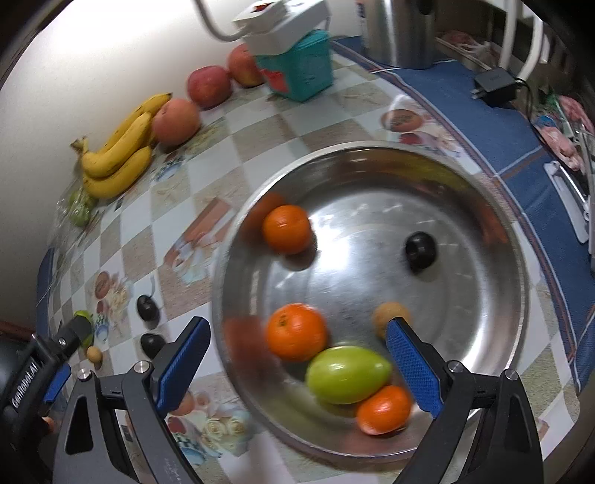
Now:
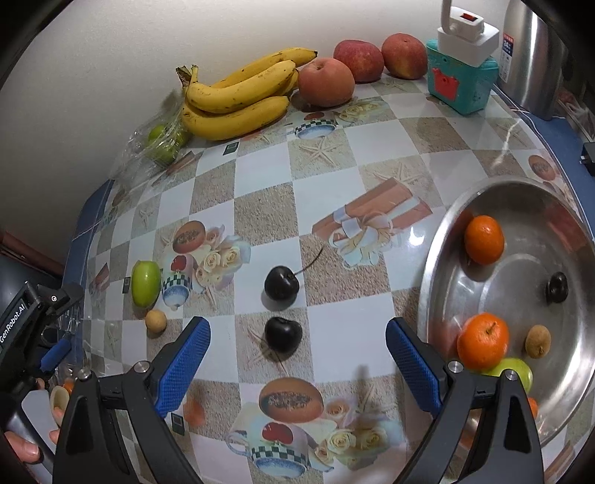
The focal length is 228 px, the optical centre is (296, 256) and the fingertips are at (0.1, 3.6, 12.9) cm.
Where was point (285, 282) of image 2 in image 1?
[145, 307]
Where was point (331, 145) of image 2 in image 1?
[176, 182]
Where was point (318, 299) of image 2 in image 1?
[172, 315]
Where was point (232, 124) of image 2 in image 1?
[116, 183]
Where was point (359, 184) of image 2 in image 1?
[192, 212]
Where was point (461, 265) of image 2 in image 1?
[275, 260]
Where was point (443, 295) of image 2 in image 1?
[249, 295]
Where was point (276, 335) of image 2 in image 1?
[148, 347]
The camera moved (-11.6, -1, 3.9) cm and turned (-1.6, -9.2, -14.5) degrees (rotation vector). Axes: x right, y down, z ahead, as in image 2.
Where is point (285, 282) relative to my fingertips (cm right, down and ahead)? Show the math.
Match in image 1: (145, 307)
Lens distortion: too large to triangulate
Depth by eye ≈ 16.6 cm
Right of the camera = (x − centre x) × depth ÷ focal length = (285 − 296) × 16.6 ÷ 228 = -0.8 cm
Down from the camera = (y − centre y) × depth ÷ focal length = (282 − 256) × 16.6 ÷ 228 = 1.9 cm
Offset = (right, down, depth) − fingertips = (-0.8, 1.9, 16.6) − (0.1, 3.6, 12.9) = (-0.9, -1.7, 3.7) cm
If I closed now, would that point be between the fingertips? no
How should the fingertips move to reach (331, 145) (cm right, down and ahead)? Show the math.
Match in image 1: (176, 182)
Lens distortion: too large to triangulate
Depth by eye ≈ 22.0 cm
Right of the camera ≈ 3.7 cm
Down from the camera ≈ -11.8 cm
Offset = (right, down, depth) − fingertips = (3.7, -11.8, 22.0) − (0.1, 3.6, 12.9) = (3.6, -15.4, 9.1) cm
If I closed now, would that point be between the fingertips? no
